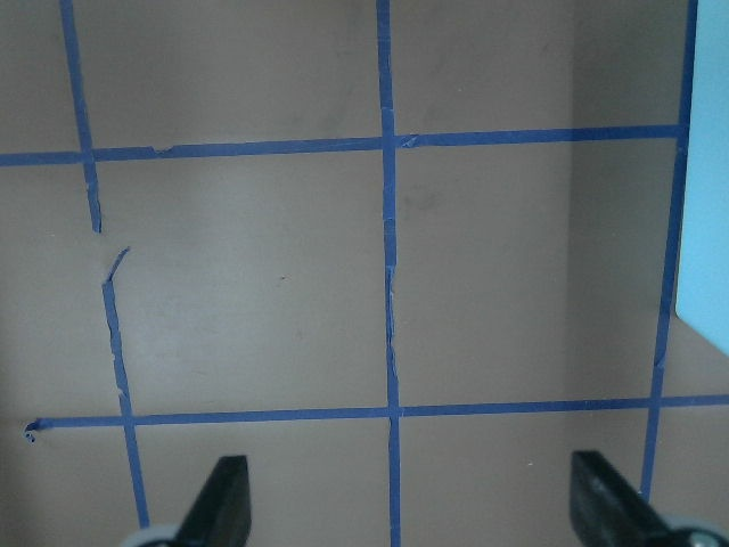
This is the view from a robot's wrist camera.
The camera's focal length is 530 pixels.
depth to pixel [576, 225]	0.45 metres.
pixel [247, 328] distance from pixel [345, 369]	0.10 metres.
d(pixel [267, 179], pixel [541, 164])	0.23 metres.
